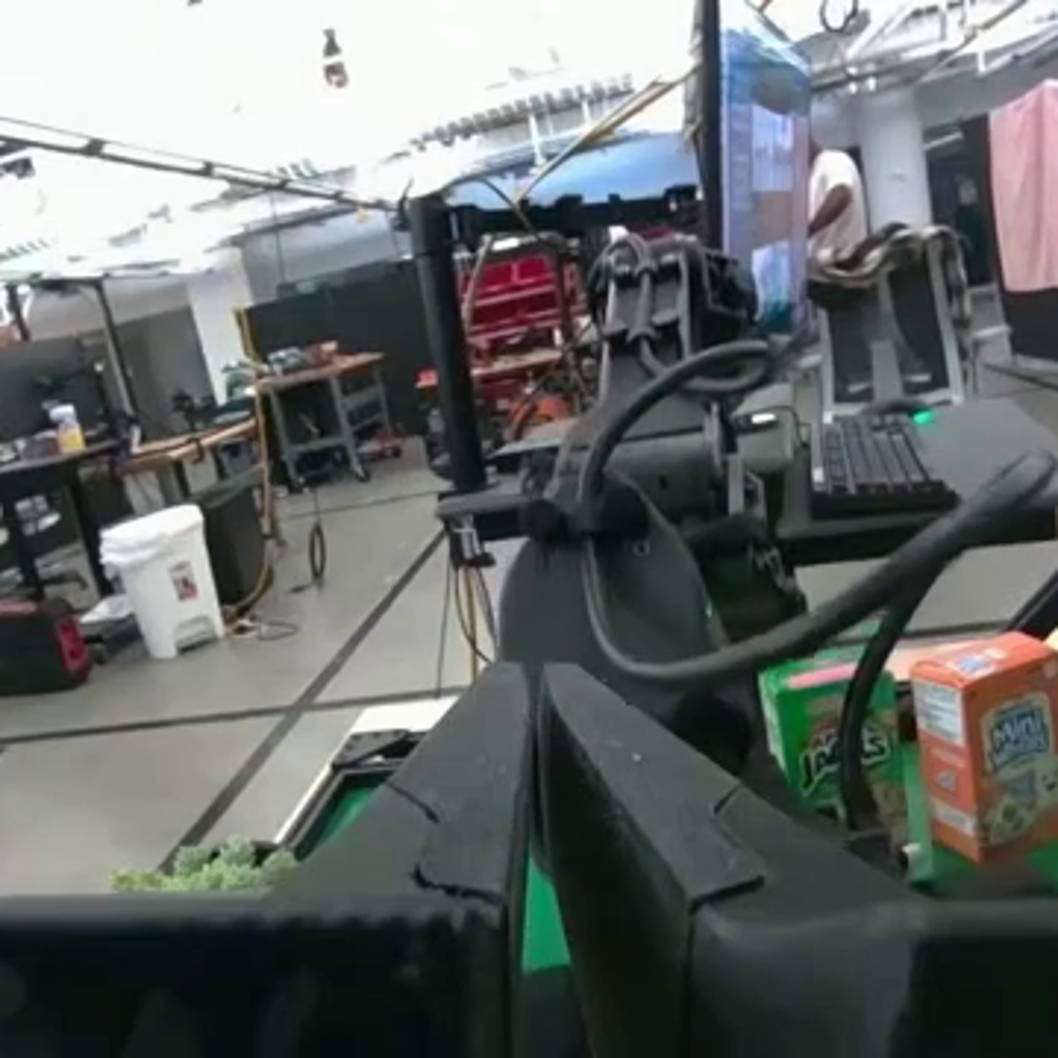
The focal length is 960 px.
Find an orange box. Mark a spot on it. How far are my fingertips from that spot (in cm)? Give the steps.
Where the fingertips would meet: pixel (534, 704), depth: about 11.0 cm
Orange box: pixel (988, 686), depth: about 54.9 cm
Ahead = object depth - fingertip depth = 54.9 - 11.0 = 43.9 cm
Right of the fingertips: about 30.4 cm
Down from the fingertips: about 6.7 cm
Total distance = sqrt(ahead^2 + right^2 + down^2) = sqrt(43.9^2 + 30.4^2 + 6.7^2) = 53.8 cm
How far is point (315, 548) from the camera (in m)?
5.232
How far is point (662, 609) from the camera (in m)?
0.267
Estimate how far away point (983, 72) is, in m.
4.758
